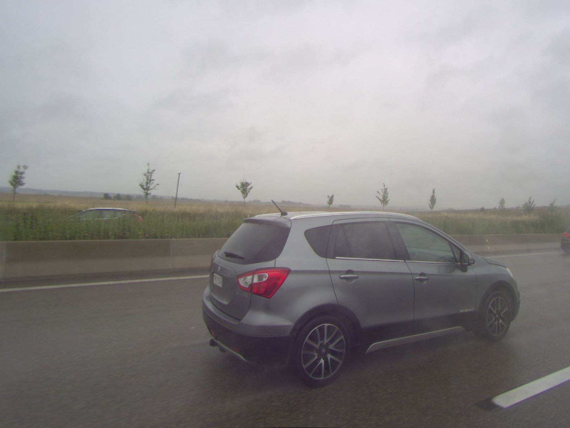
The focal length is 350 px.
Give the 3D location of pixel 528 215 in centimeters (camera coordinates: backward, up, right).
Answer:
(-2024, -10, 1453)

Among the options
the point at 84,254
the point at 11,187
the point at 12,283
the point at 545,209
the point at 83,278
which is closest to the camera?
the point at 83,278

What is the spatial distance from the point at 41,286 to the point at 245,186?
98.5 feet

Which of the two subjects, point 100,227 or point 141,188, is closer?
point 100,227

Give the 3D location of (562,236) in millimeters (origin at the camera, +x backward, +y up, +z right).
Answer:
(-14178, -897, 11692)

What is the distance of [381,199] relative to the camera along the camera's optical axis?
45949 mm

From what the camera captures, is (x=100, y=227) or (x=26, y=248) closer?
(x=26, y=248)

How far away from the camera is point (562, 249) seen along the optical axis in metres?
14.2

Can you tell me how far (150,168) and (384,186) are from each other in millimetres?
28796

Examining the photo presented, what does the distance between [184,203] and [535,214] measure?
27.0 meters

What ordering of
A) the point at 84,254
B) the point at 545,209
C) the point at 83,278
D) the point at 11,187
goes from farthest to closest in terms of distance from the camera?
the point at 11,187, the point at 545,209, the point at 84,254, the point at 83,278

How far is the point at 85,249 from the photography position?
8.88 meters

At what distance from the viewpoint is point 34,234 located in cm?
867

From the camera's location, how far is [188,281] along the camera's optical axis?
2.60 metres

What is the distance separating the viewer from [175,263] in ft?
8.55

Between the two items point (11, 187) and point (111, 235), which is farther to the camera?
point (11, 187)

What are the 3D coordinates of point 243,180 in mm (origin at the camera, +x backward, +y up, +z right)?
(-36375, 3288, -4249)

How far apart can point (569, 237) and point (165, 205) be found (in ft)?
92.4

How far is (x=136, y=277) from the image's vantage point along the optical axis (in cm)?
255

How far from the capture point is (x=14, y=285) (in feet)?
26.8

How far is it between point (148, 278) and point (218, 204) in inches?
1249

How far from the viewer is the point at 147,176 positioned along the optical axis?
107 feet

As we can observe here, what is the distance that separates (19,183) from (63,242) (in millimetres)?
25714
